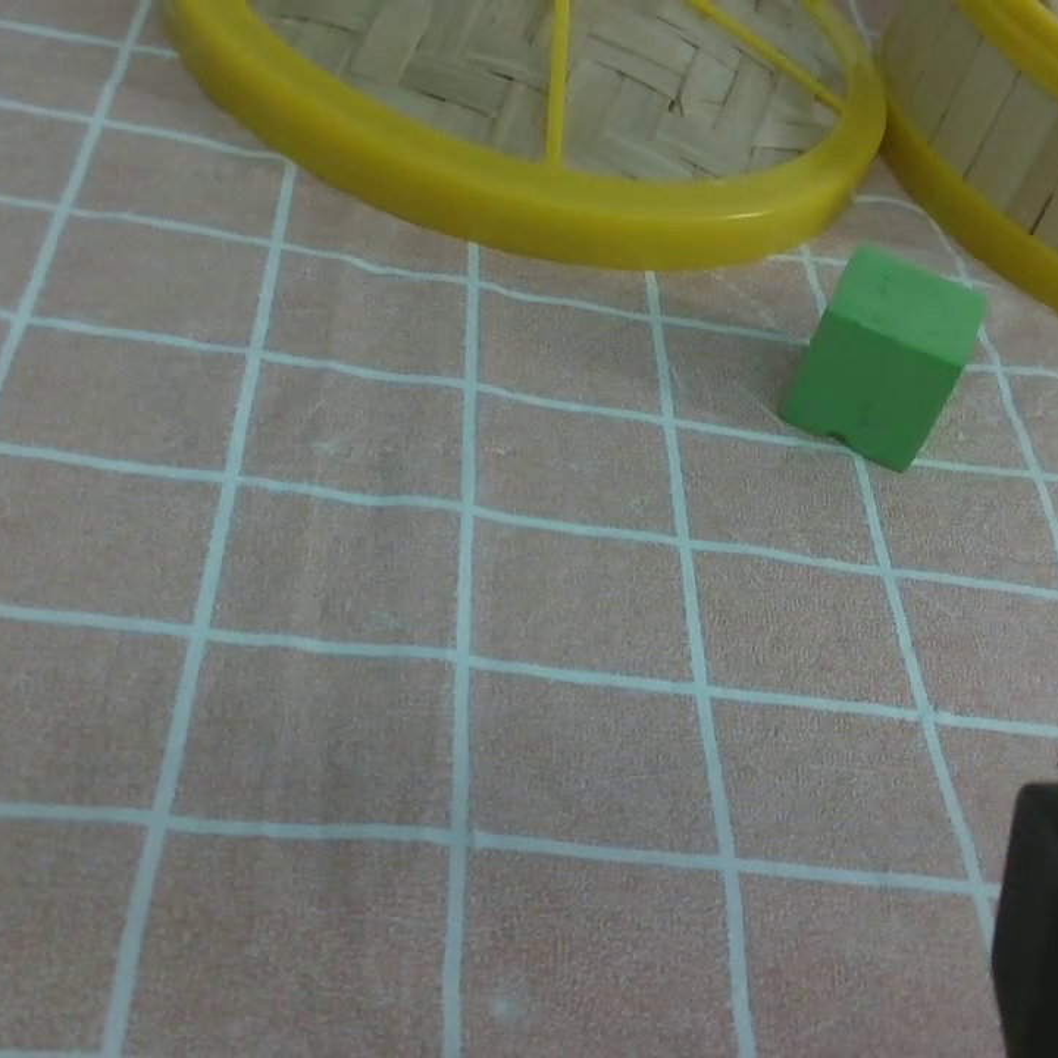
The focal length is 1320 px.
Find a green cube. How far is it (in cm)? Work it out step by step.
Location: (898, 332)
Endpoints: (848, 446), (924, 271)
Size in the image = √((924 - 848)² + (446 - 271)²) = 191 px
True size ≈ 4.6 cm
Depth = focal length · true size / size in the image = 1320 · 4.6 / 191 = 31.8 cm
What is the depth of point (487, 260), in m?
0.336
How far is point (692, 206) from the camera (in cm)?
35.3
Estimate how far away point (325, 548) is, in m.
0.257
